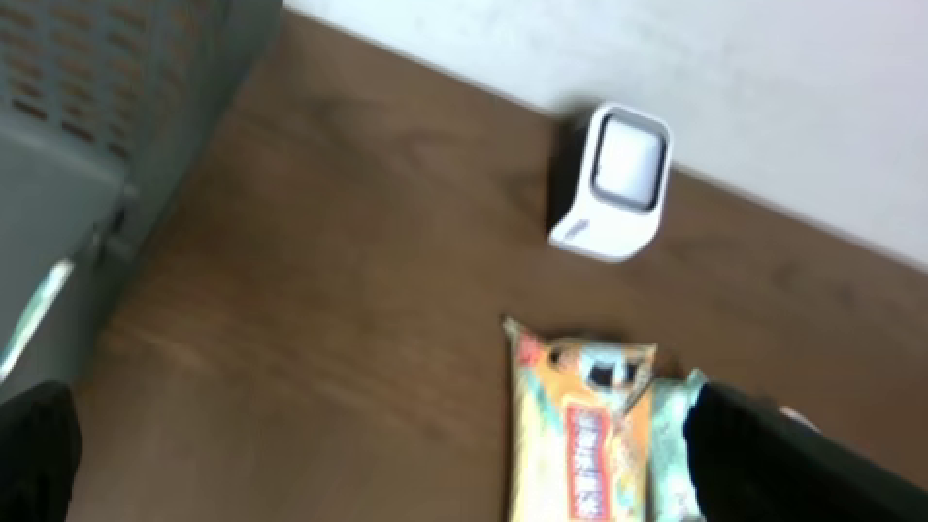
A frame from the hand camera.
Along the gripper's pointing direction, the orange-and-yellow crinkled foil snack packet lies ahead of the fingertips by 0.294m.
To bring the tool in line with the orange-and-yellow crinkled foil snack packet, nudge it right.
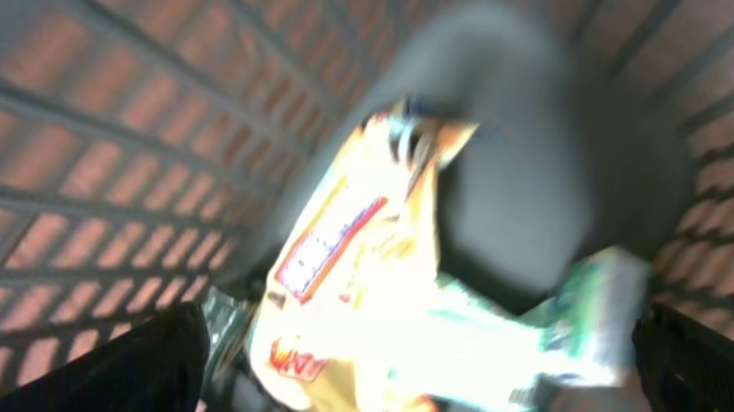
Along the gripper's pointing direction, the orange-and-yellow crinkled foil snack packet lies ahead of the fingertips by 0.138m.
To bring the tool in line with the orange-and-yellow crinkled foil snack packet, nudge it left.
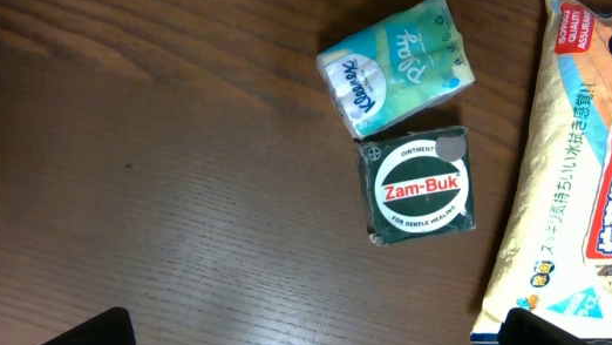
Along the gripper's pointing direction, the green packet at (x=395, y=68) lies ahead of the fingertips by 0.142m.
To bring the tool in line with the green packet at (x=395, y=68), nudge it right.
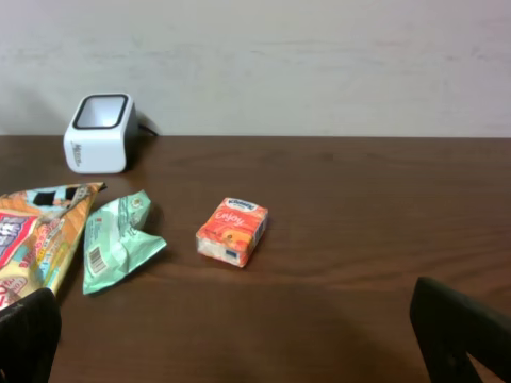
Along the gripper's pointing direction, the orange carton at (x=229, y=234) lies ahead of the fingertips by 0.211m.
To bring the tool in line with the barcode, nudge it left.
